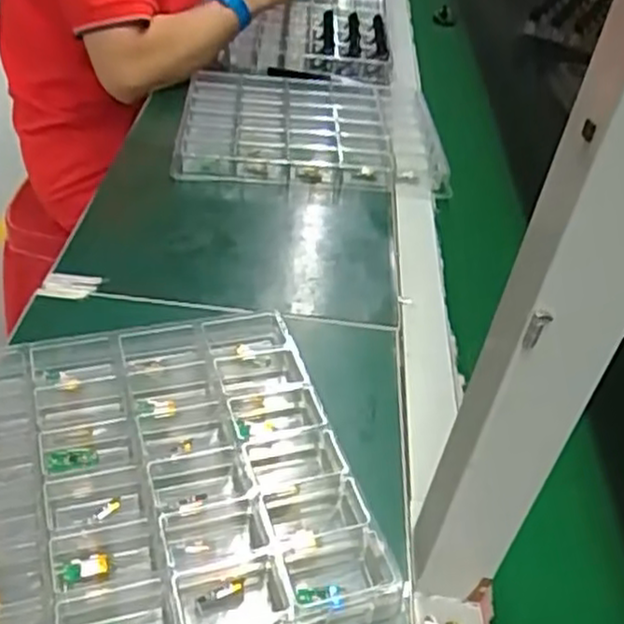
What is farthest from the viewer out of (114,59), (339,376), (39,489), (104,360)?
(114,59)

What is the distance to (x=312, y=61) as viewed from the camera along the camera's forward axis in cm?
101.9

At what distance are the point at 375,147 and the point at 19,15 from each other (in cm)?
50.2

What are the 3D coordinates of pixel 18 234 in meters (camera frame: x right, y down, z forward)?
(-0.462, -0.121, 1.164)

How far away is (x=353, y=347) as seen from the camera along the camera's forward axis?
58.1 centimetres

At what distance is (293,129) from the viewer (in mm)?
836

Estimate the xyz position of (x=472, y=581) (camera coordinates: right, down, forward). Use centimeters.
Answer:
(9.2, 15.5, 41.4)

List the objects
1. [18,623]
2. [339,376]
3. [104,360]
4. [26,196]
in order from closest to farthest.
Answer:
[18,623], [104,360], [339,376], [26,196]

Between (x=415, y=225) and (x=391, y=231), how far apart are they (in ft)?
0.119

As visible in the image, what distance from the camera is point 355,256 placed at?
26.94 inches

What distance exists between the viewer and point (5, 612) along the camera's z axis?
0.363 m

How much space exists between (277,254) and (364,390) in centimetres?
18.2

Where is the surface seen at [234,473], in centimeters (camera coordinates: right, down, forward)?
(-4.7, 9.8, 44.0)

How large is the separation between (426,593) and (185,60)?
754mm

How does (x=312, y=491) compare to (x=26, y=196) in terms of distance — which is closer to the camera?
(x=312, y=491)

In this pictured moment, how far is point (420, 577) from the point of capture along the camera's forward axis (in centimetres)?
42.0

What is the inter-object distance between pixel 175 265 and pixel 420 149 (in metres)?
0.329

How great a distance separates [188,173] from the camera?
0.783 metres

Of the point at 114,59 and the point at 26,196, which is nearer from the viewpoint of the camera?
the point at 114,59

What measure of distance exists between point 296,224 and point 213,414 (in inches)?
11.85

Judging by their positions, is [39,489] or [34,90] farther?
[34,90]

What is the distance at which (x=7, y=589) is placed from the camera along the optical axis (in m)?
0.376

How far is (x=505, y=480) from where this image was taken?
1.176 ft
